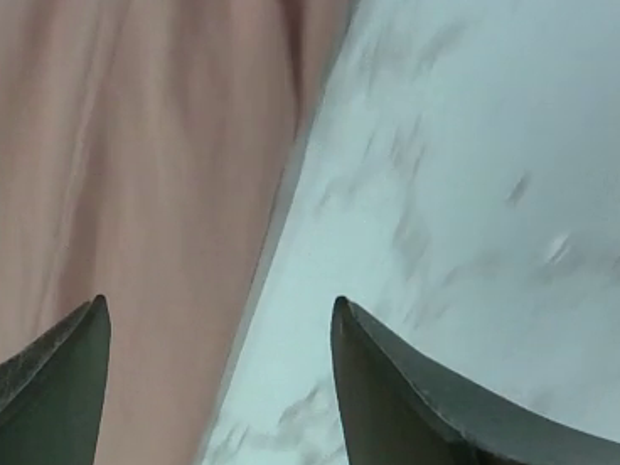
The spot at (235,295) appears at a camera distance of 26.5 cm.
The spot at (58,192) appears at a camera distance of 28.0 cm.
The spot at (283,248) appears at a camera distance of 25.5 cm.
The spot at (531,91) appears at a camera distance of 21.9 cm.
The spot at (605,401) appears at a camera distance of 23.2 cm.
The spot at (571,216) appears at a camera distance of 22.3 cm.
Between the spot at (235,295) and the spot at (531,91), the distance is 13.1 cm.
